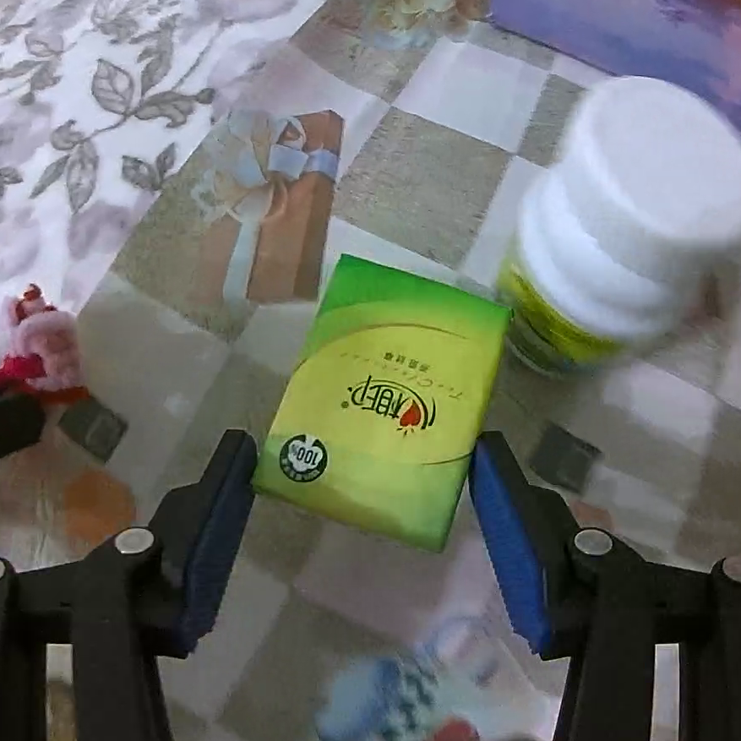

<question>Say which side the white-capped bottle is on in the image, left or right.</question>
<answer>Right.</answer>
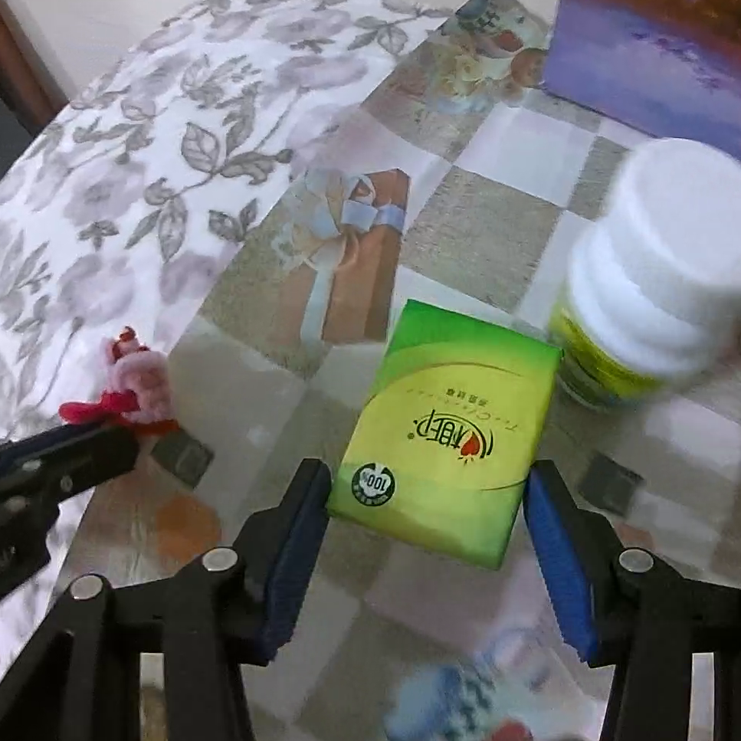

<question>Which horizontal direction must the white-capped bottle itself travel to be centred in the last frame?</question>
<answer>Left.</answer>
